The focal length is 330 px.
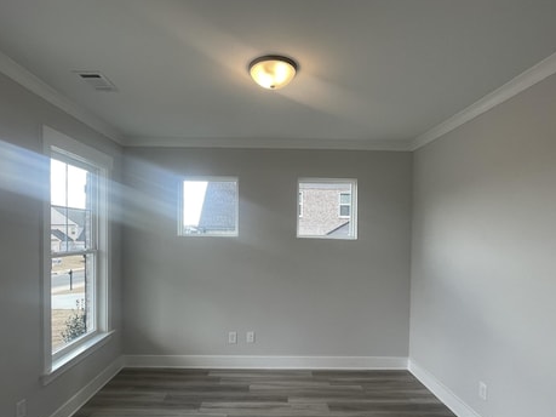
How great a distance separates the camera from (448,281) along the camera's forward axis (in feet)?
9.69

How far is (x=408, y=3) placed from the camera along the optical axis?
60.8 inches

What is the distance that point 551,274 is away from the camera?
190 cm

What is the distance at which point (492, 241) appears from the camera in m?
2.43

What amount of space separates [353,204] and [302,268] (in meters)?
0.92

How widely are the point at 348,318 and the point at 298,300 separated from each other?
1.94 ft

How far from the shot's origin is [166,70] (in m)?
2.15

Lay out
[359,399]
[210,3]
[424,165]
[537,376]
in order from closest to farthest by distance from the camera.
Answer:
[210,3]
[537,376]
[359,399]
[424,165]

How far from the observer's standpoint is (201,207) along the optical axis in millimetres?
3722

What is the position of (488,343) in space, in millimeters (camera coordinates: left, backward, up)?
(-1539, -2374, -998)

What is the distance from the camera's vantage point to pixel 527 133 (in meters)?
2.16

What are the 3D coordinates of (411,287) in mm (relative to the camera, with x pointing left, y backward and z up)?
(-1482, -3658, -903)

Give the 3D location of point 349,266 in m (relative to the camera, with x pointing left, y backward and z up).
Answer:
(-0.80, -3.68, -0.66)

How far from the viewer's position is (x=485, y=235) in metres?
2.52

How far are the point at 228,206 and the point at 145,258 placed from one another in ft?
3.52

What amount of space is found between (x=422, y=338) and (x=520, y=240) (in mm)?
1665

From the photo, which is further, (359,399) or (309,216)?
(309,216)

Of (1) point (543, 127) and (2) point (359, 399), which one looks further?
(2) point (359, 399)

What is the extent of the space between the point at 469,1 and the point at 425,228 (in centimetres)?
230

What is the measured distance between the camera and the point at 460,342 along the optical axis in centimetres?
270

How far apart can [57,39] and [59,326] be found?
2.15 metres

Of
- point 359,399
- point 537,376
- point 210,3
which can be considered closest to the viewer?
point 210,3

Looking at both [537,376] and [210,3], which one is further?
[537,376]
